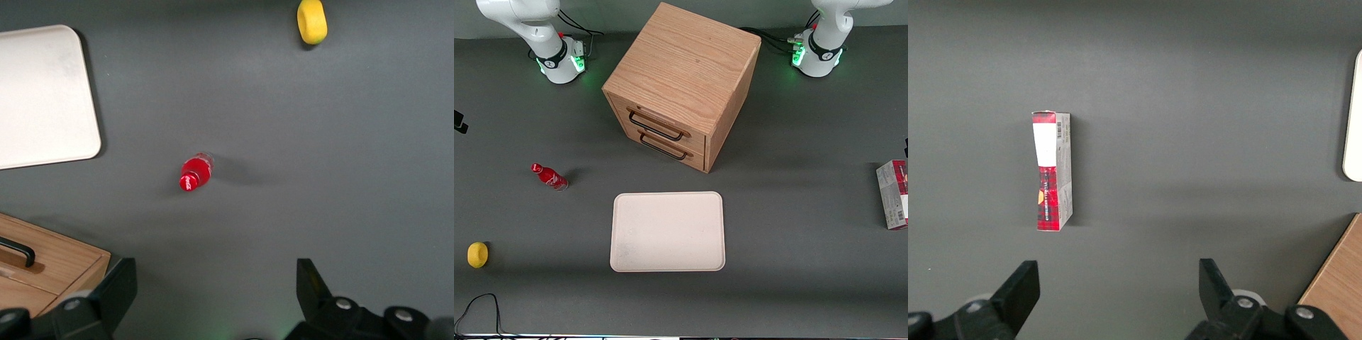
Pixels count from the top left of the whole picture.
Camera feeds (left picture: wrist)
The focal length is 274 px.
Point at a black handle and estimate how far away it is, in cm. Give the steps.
Position in the image: (19, 247)
Endpoints: (6, 238), (34, 262)
Size in pixels = sqrt((34 - 6)**2 + (262 - 238)**2) = 37 px
Actual size ~ 7.2 cm
Distance from the camera = focal length * actual size / size in pixels = 274 * 7.2 / 37 = 53.3 cm
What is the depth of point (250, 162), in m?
0.583
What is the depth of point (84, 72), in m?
0.553
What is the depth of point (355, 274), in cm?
62.9
